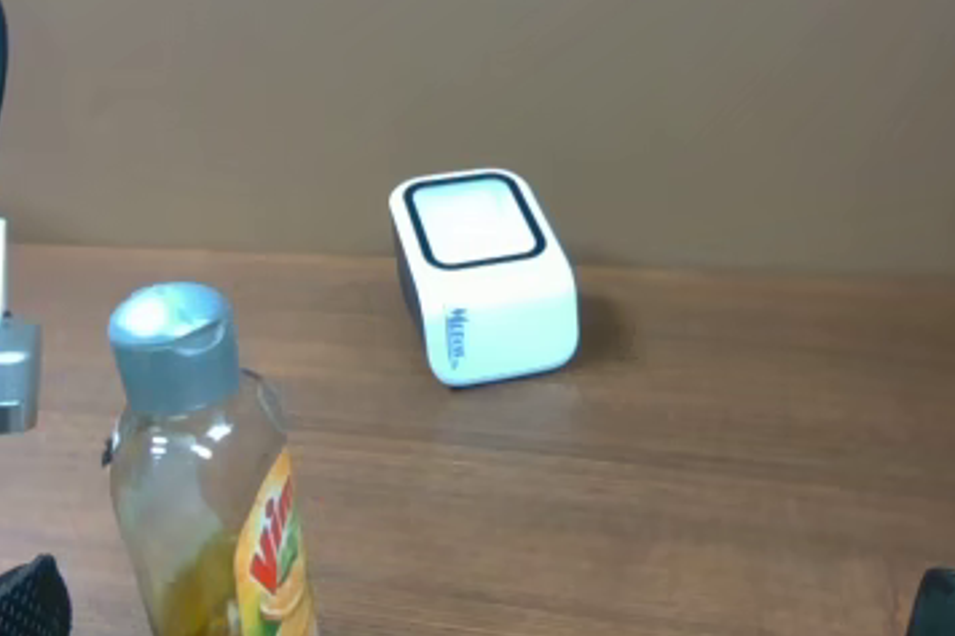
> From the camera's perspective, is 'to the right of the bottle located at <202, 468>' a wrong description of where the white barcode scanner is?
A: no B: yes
A
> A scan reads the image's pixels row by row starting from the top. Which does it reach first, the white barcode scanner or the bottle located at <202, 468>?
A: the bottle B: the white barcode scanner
B
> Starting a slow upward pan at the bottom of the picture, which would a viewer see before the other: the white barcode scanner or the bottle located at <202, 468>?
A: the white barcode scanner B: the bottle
B
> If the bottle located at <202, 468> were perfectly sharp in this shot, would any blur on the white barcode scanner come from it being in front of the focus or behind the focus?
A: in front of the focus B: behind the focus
B
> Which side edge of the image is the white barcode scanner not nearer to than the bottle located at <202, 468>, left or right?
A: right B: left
B
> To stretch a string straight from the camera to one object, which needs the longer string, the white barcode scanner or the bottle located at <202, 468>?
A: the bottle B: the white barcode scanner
B
